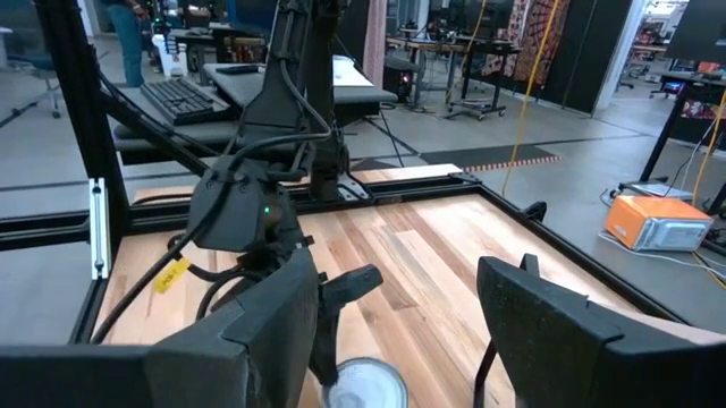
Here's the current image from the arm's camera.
### Forward gap along the tool axis between gripper tips and the silver lid?
Roughly 21.2cm.

### Which way and how far, horizontally and vertically, to line the fingers up with the silver lid?
Shift 1.0cm left and 27.4cm down.

